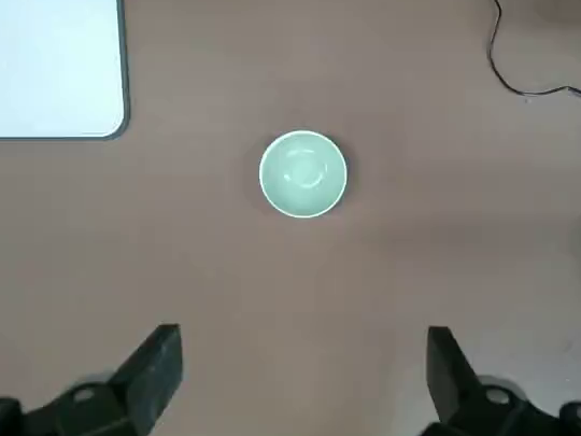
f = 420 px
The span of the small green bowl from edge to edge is 12.5cm.
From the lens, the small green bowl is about 62.1cm away.
